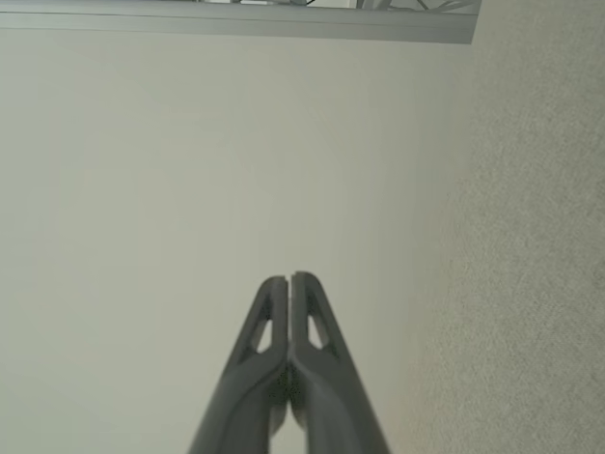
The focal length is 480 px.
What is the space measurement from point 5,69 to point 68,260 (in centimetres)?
31.5

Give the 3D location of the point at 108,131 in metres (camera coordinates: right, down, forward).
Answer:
(-0.276, -0.134, 0.664)

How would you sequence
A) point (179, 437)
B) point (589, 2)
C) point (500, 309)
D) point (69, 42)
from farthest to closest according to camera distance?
point (179, 437)
point (69, 42)
point (500, 309)
point (589, 2)

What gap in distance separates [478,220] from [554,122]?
0.364 ft

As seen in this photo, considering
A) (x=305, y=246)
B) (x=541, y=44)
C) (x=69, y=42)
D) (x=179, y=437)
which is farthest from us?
(x=179, y=437)

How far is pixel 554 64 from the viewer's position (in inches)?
9.57

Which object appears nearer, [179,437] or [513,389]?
[513,389]

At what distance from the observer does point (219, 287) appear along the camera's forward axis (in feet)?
2.682

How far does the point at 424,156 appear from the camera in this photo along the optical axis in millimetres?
694

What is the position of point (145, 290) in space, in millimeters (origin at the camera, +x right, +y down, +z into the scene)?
(-271, 109, 815)

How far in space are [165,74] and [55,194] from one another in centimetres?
26.1

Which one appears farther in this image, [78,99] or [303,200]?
[303,200]

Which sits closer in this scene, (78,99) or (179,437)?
(78,99)

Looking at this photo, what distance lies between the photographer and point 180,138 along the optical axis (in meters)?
0.673

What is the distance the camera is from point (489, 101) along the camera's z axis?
1.099 feet

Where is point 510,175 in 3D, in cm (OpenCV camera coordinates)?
(12.3, -3.1, 28.9)

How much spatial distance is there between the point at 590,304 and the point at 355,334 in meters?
0.690

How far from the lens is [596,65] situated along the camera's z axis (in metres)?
0.204

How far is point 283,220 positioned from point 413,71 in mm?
289

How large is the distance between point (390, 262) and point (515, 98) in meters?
0.523

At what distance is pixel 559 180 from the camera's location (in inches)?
9.09

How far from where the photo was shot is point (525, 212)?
0.266 metres

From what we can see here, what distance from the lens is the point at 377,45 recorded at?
611 millimetres
